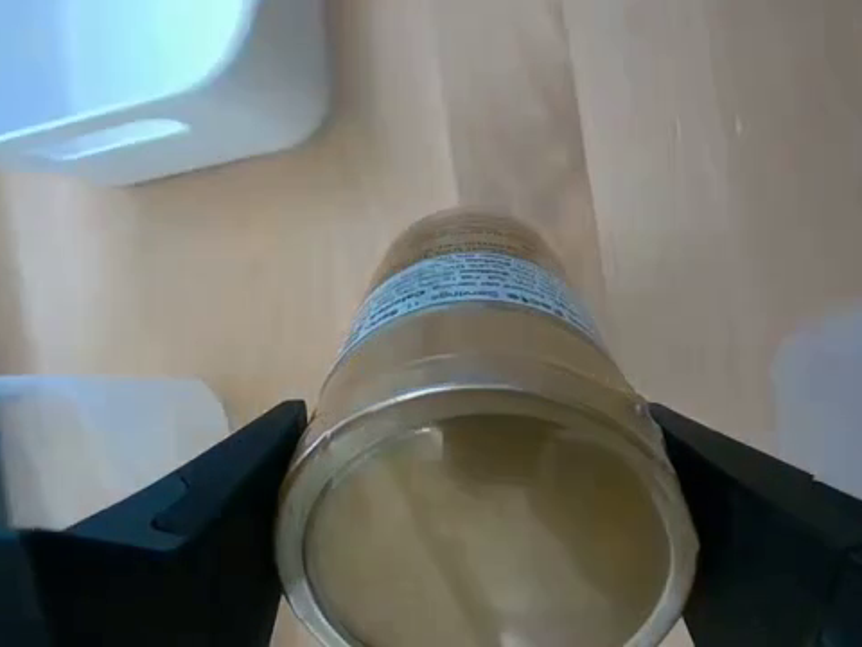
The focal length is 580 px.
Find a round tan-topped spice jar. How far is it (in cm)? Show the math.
Location: (487, 527)
Opposite edges: (307, 428), (658, 428)
Size in the image = 658 - 307 = 351 px
Real size ≈ 4.7 cm
Depth = focal length * real size / size in the image = 580 * 4.7 / 351 = 7.8 cm
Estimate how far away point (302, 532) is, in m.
0.080
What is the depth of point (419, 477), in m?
0.077
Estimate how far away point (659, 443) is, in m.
0.076
